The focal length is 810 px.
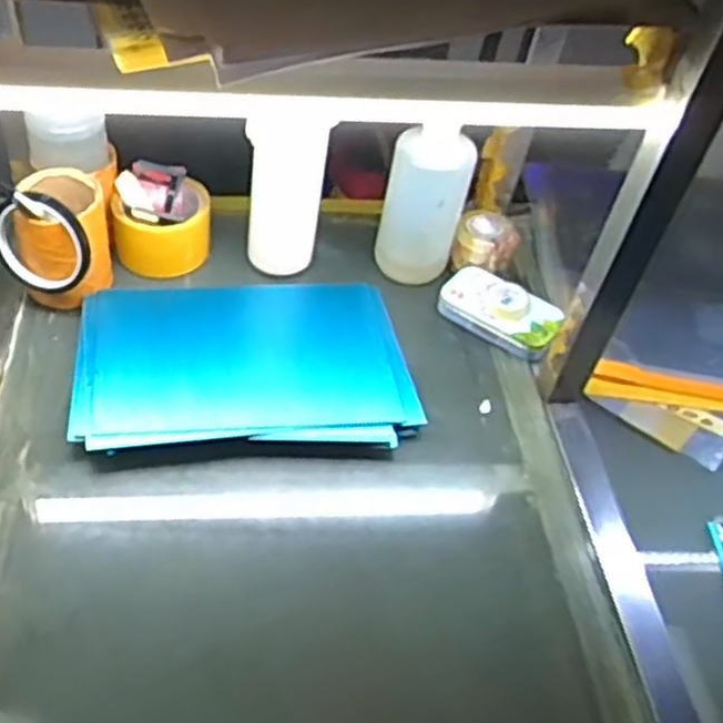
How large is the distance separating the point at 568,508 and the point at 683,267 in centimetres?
33.7

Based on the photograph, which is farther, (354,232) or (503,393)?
(354,232)

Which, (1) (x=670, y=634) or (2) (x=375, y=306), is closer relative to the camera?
(1) (x=670, y=634)

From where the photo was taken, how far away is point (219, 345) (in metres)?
0.719

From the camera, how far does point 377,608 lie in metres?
0.596

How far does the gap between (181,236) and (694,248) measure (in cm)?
52.5

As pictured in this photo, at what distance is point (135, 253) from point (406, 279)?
270mm

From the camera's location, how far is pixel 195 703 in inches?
21.30

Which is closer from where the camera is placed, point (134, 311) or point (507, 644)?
point (507, 644)

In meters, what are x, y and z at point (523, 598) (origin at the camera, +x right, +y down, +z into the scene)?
(0.114, 0.171, 0.610)

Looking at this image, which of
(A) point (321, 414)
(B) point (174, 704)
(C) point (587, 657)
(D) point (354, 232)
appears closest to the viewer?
(B) point (174, 704)

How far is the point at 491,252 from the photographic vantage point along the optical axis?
830 millimetres

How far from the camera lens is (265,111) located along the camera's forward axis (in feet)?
2.324

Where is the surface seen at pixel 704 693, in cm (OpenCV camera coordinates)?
(22.9, 22.6, 59.2)

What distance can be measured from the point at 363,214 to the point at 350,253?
58 mm

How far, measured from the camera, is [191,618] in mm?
559

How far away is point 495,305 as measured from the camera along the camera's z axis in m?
0.786

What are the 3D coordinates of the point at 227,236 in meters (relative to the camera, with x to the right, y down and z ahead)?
(-0.135, -0.125, 0.807)

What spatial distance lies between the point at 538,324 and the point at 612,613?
0.909ft

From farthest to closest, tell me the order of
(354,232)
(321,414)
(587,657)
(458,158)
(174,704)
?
1. (354,232)
2. (458,158)
3. (321,414)
4. (587,657)
5. (174,704)

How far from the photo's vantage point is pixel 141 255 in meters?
0.770

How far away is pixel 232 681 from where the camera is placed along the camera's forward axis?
550mm

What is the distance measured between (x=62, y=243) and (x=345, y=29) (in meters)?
0.296
